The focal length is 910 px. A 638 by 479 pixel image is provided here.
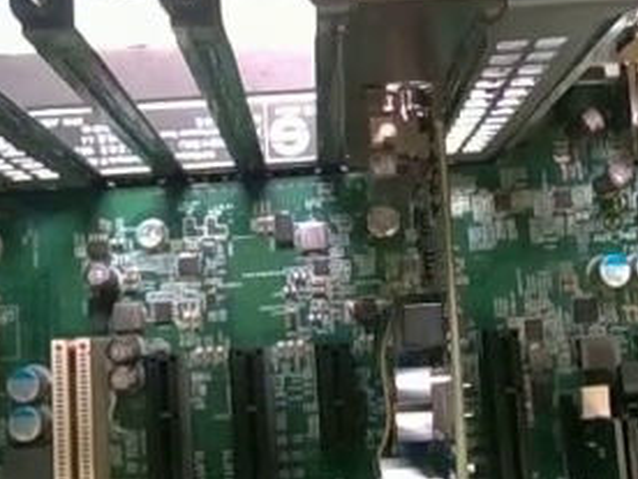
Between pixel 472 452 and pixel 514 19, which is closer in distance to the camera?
pixel 514 19

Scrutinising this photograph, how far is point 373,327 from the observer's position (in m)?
0.228

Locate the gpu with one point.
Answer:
(449, 334)

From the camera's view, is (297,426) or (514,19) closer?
(514,19)

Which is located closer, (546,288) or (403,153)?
(403,153)

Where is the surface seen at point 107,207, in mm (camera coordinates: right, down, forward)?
(-53, -8, 232)

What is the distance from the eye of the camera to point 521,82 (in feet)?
0.535

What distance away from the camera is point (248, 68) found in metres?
0.232

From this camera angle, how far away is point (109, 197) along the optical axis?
0.232 metres

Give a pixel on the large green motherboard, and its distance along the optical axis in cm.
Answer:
[234,308], 22.9 cm

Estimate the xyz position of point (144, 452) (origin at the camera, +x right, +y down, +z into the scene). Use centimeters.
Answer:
(-4.2, 5.1, 22.4)

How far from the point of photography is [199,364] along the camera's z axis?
0.227 meters

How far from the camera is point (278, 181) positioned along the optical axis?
0.233 meters

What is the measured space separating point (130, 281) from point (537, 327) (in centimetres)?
10.2

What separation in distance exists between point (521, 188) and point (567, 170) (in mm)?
13

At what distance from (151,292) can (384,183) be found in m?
0.064

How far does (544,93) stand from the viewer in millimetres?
174

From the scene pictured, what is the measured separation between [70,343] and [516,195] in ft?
0.380

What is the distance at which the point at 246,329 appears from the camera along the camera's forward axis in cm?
22.8
